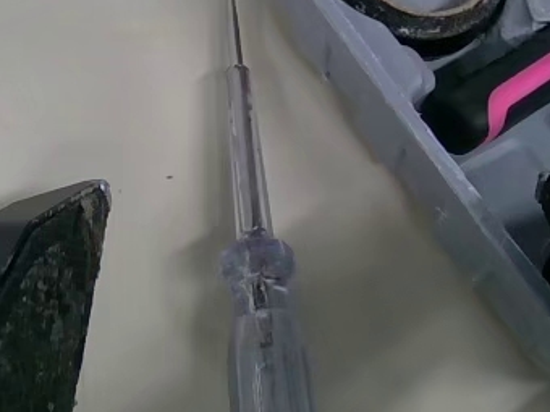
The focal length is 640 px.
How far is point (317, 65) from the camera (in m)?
0.131
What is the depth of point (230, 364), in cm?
10.2
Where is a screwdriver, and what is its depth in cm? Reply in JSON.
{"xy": [270, 390], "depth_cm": 9.7}
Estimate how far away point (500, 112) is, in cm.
11.1
